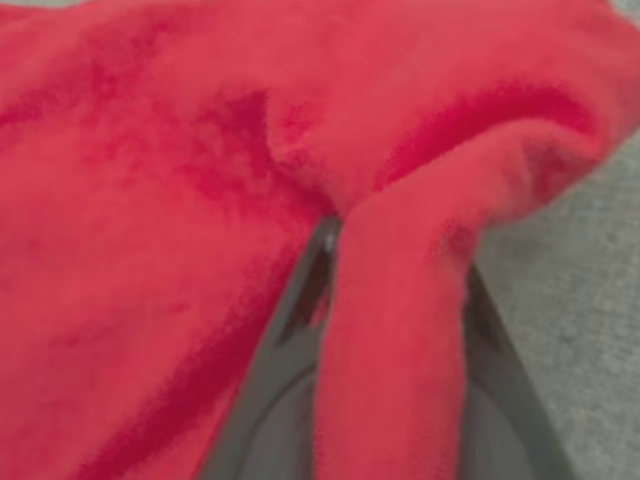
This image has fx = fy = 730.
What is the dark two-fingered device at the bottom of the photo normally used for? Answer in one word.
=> Gripping
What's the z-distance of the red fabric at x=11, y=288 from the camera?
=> 125 mm
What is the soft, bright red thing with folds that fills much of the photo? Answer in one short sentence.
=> It is a piece of red fabric.
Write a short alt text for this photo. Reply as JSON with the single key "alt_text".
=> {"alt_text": "A close-up of soft red fabric bunched up over a robot gripper, with a grey textured surface behind it."}
